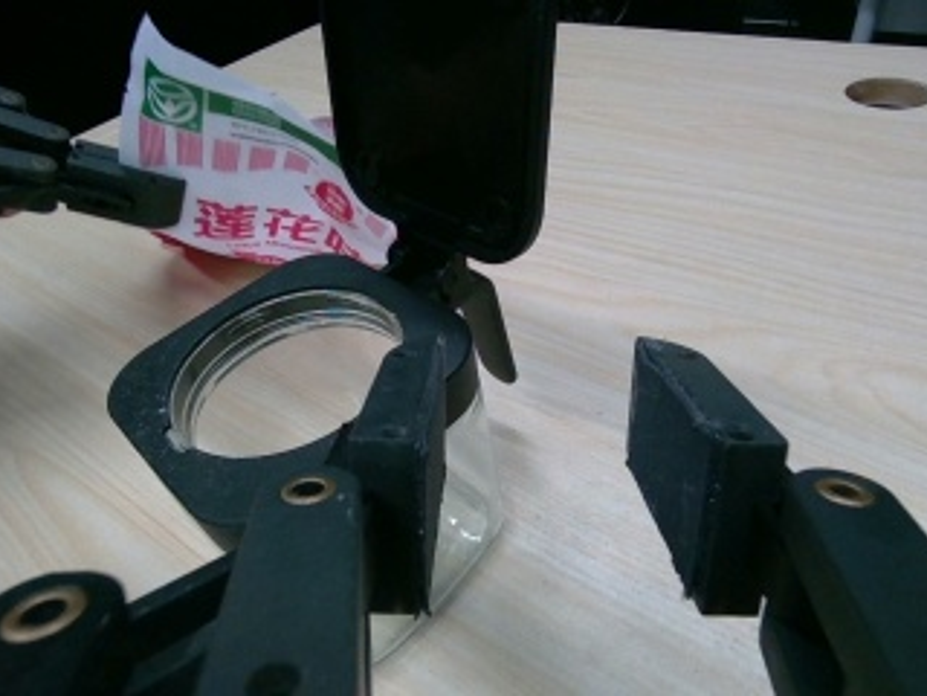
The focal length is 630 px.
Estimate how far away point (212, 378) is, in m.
0.169
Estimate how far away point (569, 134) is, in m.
0.402
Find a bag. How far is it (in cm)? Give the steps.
Pixel: (250, 175)
Opposite edges: (200, 249), (286, 105)
Apparent size = sqrt((286 - 200)^2 + (249 - 105)^2) = 168 px
Real size ≈ 7.3 cm
Depth = focal length * real size / apparent size = 630 * 7.3 / 168 = 27.4 cm
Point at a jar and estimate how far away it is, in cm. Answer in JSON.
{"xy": [294, 392], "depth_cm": 26.1}
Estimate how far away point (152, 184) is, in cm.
24.5
